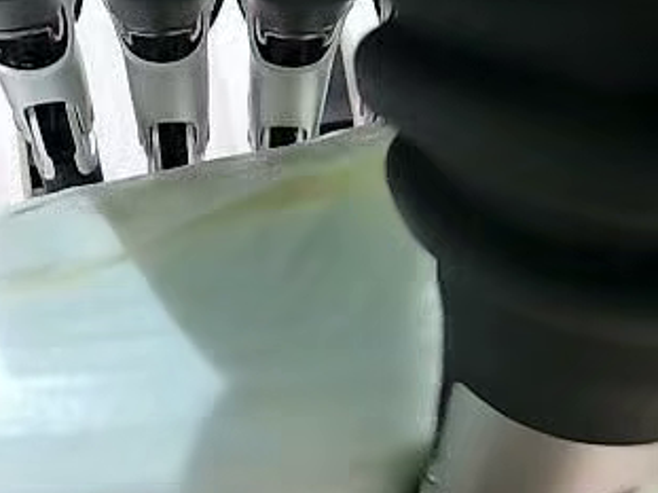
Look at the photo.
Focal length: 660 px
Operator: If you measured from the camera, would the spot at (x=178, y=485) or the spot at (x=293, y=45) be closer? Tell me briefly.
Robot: the spot at (x=178, y=485)
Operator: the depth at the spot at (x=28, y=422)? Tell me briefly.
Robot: I'd say 7.3 cm.
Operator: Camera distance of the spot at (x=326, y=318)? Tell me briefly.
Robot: Roughly 7.8 cm.
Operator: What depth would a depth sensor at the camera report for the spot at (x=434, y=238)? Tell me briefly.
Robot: Approximately 6.3 cm.
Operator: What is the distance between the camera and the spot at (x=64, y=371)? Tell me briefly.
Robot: Around 8.0 cm.
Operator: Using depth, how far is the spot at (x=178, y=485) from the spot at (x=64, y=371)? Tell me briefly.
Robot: Looks like 2.2 cm.
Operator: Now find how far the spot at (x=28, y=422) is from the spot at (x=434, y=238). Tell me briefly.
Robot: They're about 5.1 cm apart.
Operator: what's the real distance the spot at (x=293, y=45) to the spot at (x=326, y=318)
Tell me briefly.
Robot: I get 6.8 cm.
